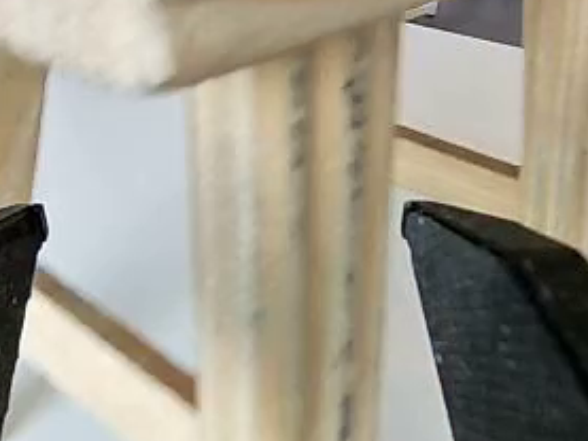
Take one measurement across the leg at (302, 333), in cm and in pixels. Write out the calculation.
True size ≈ 2.9 cm
Endpoints: (202, 328), (378, 337)
Apparent size = √((378 - 202)² + (337 - 328)²) = 176 px
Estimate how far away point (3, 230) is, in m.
0.089
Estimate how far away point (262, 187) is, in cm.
9.0
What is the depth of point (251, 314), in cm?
9.7
